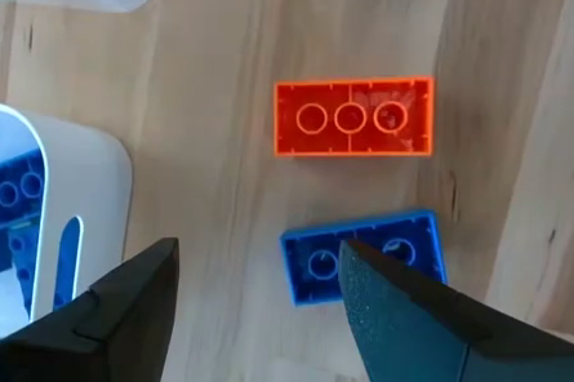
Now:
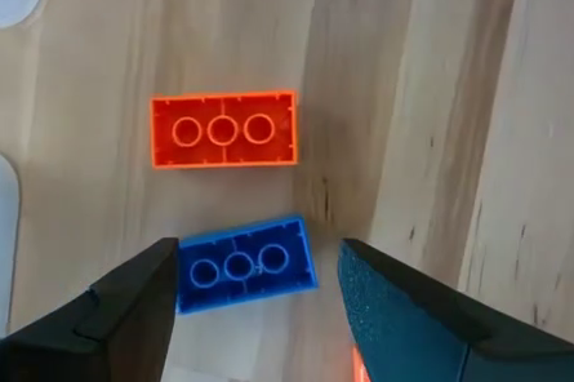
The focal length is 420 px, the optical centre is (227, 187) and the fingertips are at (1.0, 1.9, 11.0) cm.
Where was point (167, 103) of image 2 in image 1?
[291, 89]
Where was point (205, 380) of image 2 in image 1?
[311, 374]
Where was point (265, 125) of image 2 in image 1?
[396, 114]
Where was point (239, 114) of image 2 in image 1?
[368, 101]
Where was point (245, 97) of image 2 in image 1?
[377, 83]
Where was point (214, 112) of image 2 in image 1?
[342, 99]
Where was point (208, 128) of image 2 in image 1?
[334, 115]
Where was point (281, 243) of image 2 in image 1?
[408, 238]
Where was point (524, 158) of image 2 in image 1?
out of view
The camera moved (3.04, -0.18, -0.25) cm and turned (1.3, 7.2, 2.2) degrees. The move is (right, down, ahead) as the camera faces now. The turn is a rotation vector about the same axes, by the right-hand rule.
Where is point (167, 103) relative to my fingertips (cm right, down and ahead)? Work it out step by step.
In image 1: (291, 89)
Lens distortion: small
Without the rotation = (291, 89) rotated by (-1.3, -7.2, -2.2) degrees = (234, 99)
Disparity in x = 234 - 167 = 67 px
Pixels from centre = 234 - 227 = 7 px
Depth = (focal length × move right - pixels from centre × move ahead) / disparity = (420 × 3.04 - 7 × (-0.25)) / 67 = (1276.8 - (-1.75)) / 67 = 1278.55 / 67 = 19.1 cm
Right of the camera = (x - centre x) × depth / focal length = (167 - 227) × 19.1 / 420 = -2.7 cm
Down from the camera = (y - centre y) × depth / focal length = (103 - 187) × 19.1 / 420 = -3.8 cm
Offset = (right, down, depth) - fingertips = (-2.7, -3.8, 19.1) - (1.0, 1.9, 11.0) = (-3.7, -5.7, 8.1) cm
Between the fingers? no
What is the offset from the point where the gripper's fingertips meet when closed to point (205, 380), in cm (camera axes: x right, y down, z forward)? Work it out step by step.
In image 1: (311, 374)
Lens distortion: small
Without the rotation = (311, 374) rotated by (-1.3, -7.2, -2.2) degrees = (265, 380)
Disparity in x = 265 - 205 = 60 px
Pixels from centre = 265 - 227 = 38 px
Depth = (focal length × move right - pixels from centre × move ahead) / disparity = (420 × 3.04 - 38 × (-0.25)) / 60 = (1276.8 - (-9.5)) / 60 = 1286.3 / 60 = 21.4 cm
Right of the camera = (x - centre x) × depth / focal length = (205 - 227) × 21.4 / 420 = -1.1 cm
Down from the camera = (y - centre y) × depth / focal length = (380 - 187) × 21.4 / 420 = 9.8 cm
Offset = (right, down, depth) - fingertips = (-1.1, 9.8, 21.4) - (1.0, 1.9, 11.0) = (-2.1, 7.9, 10.4) cm
Between the fingers? no
